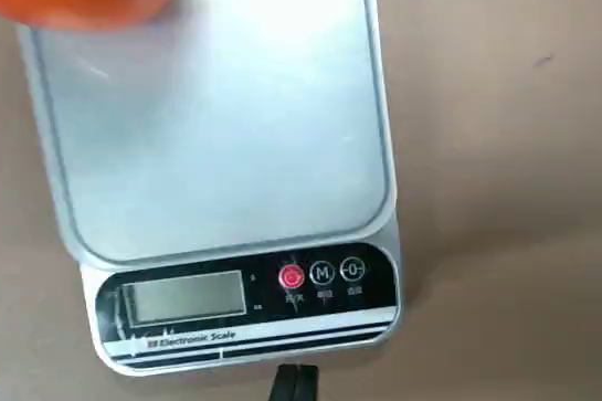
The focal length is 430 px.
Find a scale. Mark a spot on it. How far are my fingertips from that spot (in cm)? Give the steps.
Where the fingertips would meet: pixel (299, 388), depth ≈ 15.6 cm
Scale: pixel (215, 120), depth ≈ 18.1 cm
Forward = object depth − fingertip depth = 18.1 − 15.6 = 2.5 cm
Right of the fingertips ≈ -3.7 cm
Down from the fingertips ≈ -10.5 cm
Total distance = √(forward² + right² + down²) = √(2.5² + (-3.7)² + (-10.5)²) = 11.4 cm
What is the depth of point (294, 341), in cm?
21.0
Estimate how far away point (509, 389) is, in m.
0.240
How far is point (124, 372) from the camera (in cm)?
20.5
